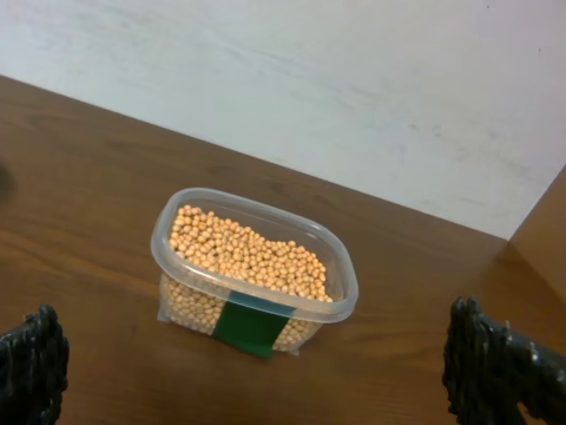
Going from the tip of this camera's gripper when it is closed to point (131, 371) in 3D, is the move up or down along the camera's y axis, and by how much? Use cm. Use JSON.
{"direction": "down", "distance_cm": 7.2}

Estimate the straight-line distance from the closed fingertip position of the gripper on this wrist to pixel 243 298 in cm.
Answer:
15.8

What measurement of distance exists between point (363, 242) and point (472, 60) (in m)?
0.329

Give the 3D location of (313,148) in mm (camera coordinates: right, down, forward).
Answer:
(48, -105, 633)

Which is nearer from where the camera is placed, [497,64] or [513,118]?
[497,64]

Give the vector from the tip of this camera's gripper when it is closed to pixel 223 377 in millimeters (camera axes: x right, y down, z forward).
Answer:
(-34, 83, 176)

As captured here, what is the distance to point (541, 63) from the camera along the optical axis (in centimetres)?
60.9

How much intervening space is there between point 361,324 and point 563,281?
1.497 feet

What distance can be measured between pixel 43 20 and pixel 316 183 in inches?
18.16

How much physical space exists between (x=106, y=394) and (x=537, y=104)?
714mm

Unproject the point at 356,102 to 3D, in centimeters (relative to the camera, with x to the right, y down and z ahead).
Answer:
(11.3, -17.1, 60.4)

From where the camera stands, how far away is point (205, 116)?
0.588 meters

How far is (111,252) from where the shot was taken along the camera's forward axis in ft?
1.081

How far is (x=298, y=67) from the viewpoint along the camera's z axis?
569mm

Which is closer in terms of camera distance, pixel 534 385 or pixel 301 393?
pixel 534 385

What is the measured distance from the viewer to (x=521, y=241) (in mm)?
737

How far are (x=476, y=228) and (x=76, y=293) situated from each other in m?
0.696

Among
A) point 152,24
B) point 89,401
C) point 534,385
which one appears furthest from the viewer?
point 152,24

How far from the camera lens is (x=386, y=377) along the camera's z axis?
0.326m

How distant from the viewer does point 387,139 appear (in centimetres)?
64.0

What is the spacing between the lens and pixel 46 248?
0.306m

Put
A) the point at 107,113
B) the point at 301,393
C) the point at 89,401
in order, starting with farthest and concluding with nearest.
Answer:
the point at 107,113
the point at 301,393
the point at 89,401

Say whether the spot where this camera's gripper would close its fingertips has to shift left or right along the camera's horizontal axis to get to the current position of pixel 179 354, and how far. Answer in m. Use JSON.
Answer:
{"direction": "left", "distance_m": 0.066}

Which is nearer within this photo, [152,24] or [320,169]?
[152,24]

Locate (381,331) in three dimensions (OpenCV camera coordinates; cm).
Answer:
(9.3, 11.3, 37.3)

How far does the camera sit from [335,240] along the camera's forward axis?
1.134 ft

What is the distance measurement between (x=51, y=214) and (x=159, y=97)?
287 millimetres
